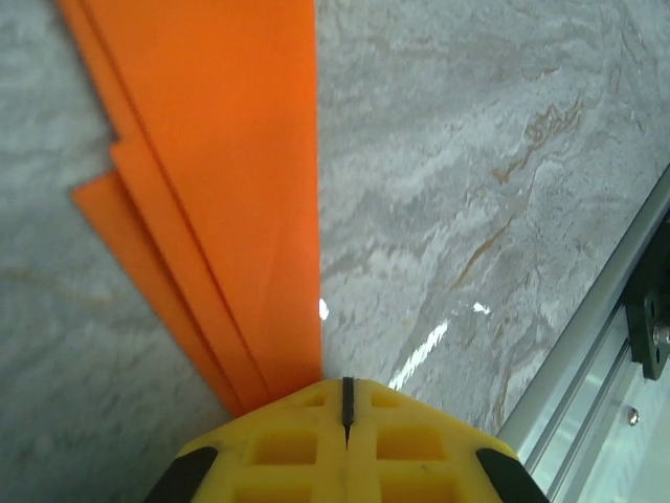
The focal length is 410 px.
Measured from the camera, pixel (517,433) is 15.5 cm away.
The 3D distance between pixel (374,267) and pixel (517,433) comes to 10.2 cm.
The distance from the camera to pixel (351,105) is 9.5 cm.
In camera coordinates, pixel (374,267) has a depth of 10.2 cm.
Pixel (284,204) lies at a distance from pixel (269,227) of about 0.6 cm.
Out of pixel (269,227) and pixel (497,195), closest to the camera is pixel (269,227).
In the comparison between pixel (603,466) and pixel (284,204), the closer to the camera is pixel (284,204).
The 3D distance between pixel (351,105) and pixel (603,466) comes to 24.0 cm.
